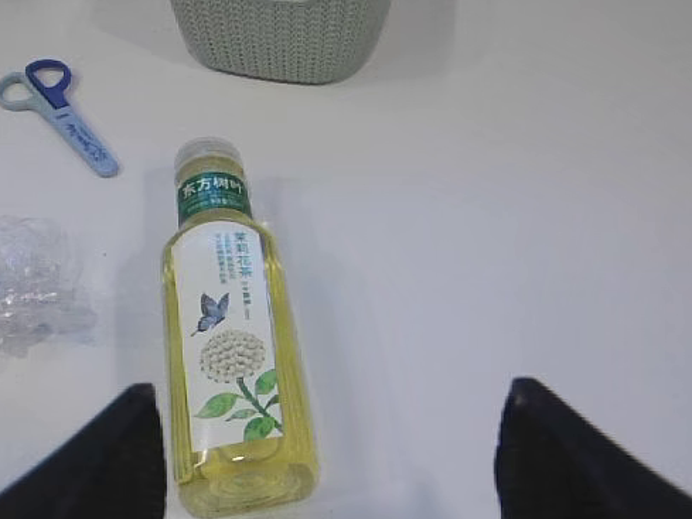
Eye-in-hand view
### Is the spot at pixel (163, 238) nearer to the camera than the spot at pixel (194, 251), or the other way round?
the spot at pixel (194, 251)

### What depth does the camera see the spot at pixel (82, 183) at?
around 439 mm

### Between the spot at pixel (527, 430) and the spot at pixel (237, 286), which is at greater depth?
the spot at pixel (237, 286)

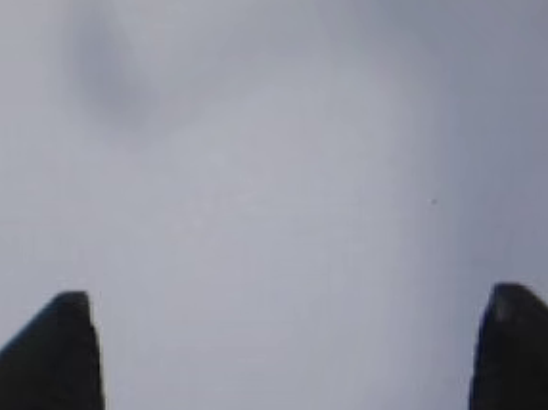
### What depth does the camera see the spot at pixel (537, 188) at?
around 267 mm

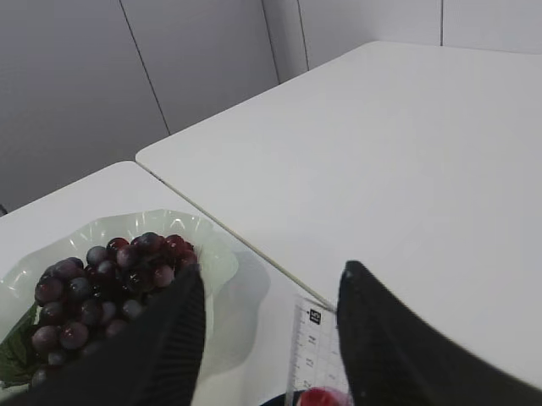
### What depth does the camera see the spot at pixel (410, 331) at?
around 81 mm

